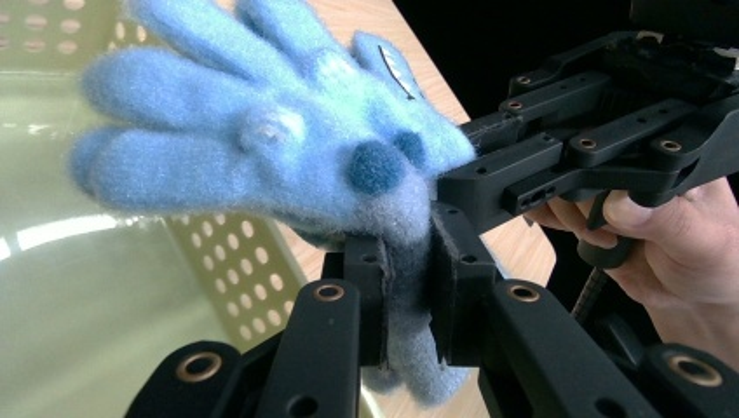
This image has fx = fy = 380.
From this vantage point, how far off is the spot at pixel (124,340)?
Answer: 8 inches
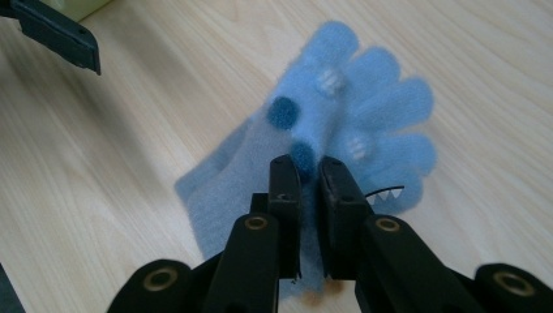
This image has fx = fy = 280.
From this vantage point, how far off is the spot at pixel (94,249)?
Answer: 7 inches
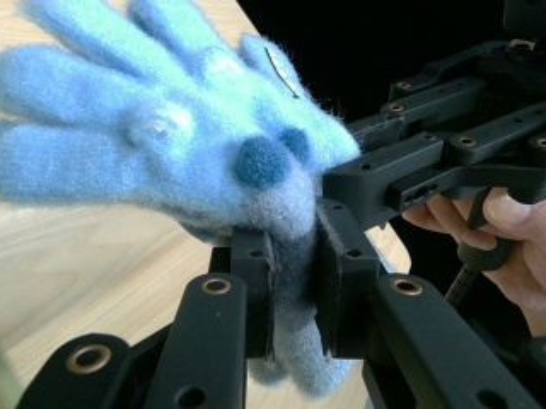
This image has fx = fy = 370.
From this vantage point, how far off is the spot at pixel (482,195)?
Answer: 6 inches
